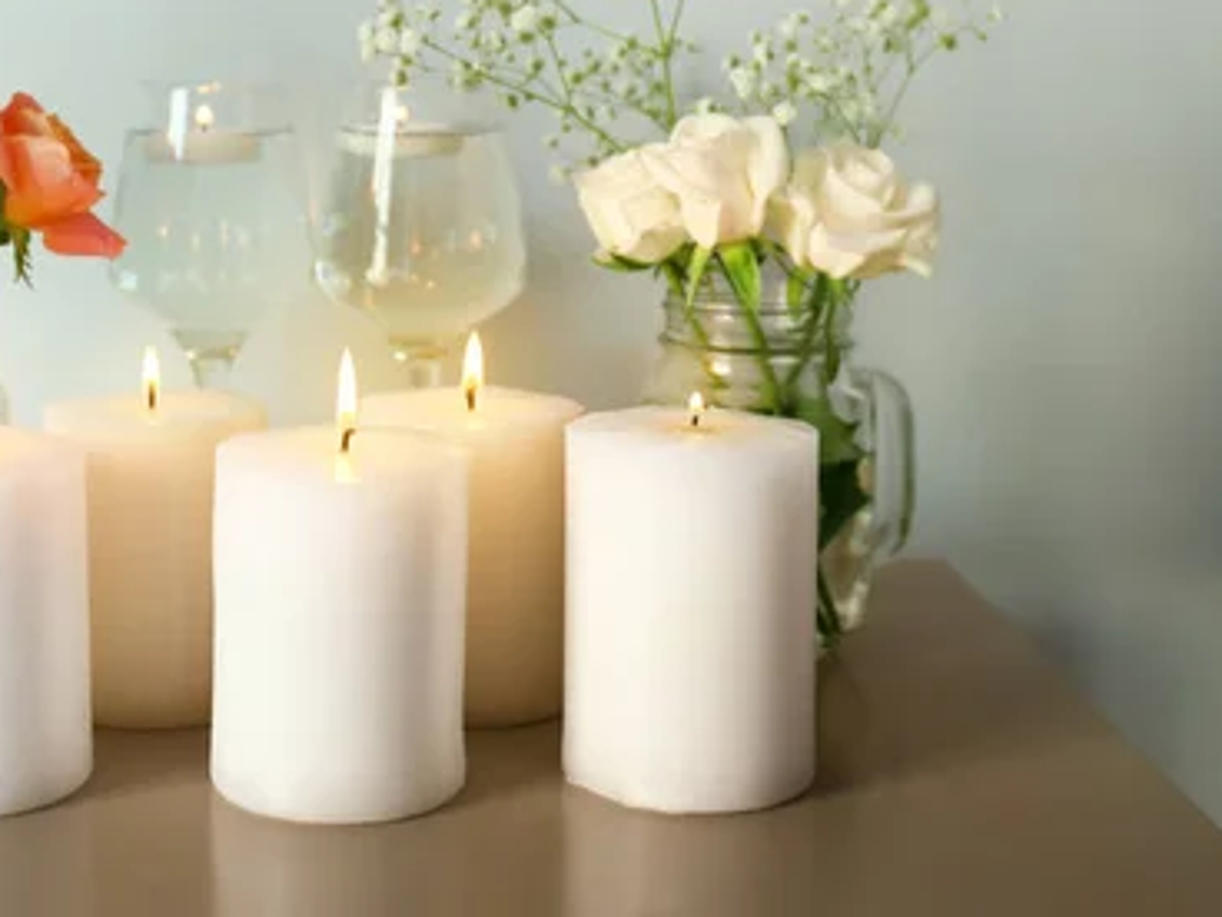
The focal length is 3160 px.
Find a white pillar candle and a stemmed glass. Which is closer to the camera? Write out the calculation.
White pillar candle: at (340, 622), depth ~ 90.5 cm
Stemmed glass: at (210, 217), depth ~ 107.2 cm
Depths: 90.5 < 107.2
Closer to the camera: white pillar candle
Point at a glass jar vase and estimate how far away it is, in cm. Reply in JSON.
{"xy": [811, 393], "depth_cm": 102.4}
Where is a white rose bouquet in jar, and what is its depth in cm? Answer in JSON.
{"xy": [692, 154], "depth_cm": 96.6}
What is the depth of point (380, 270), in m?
1.05
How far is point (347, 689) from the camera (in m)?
0.91
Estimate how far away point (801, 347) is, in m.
1.02
